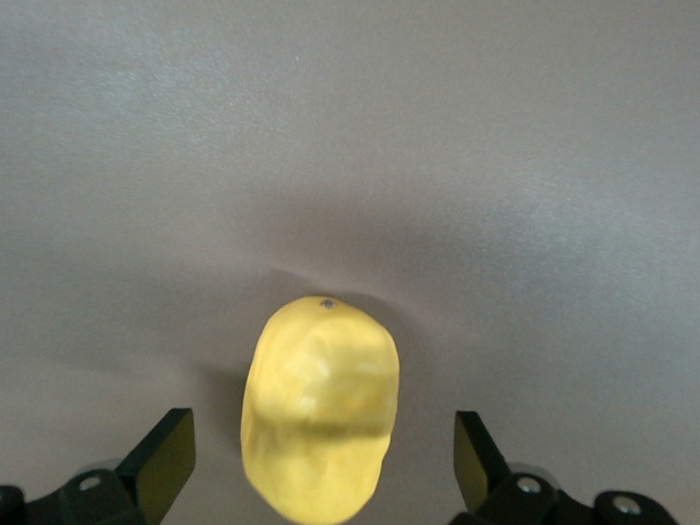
Query: What's the distance from my viewpoint to the potato? Report lengths in centimeters. Roughly is fine. Answer in a sentence.
Result: From the look of it, the potato is 14 centimeters from the camera.
Query: Between the spot at pixel (370, 337) and the spot at pixel (463, 519), what's closest to the camera? Answer in a sentence.
Result: In the comparison between the spot at pixel (370, 337) and the spot at pixel (463, 519), the closer to the camera is the spot at pixel (463, 519).
